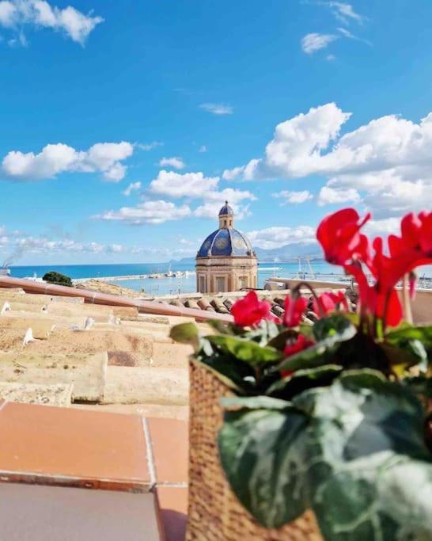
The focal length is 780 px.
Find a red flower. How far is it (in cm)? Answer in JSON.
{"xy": [343, 237], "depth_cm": 61.8}
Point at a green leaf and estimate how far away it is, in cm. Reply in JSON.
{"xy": [265, 462], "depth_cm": 58.2}
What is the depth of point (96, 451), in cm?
87.5
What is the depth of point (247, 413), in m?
0.59
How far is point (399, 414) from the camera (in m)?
0.58
